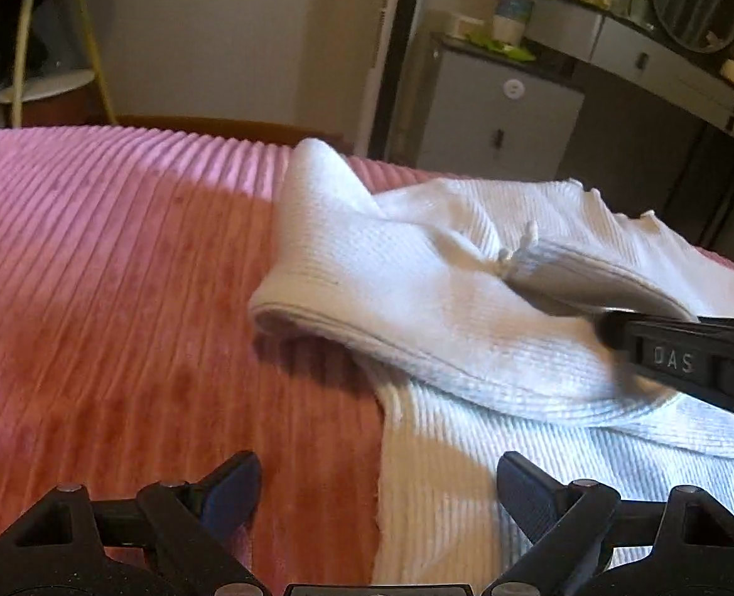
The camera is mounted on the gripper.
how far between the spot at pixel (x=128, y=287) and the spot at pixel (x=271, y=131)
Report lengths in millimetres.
About 1598 mm.
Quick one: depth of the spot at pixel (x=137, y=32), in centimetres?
About 141 cm.
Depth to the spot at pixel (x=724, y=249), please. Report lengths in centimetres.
About 131 cm.
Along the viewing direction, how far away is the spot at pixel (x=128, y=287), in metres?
About 0.21 m.
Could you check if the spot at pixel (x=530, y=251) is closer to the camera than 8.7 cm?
No.
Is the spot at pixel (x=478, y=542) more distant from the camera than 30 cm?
No.
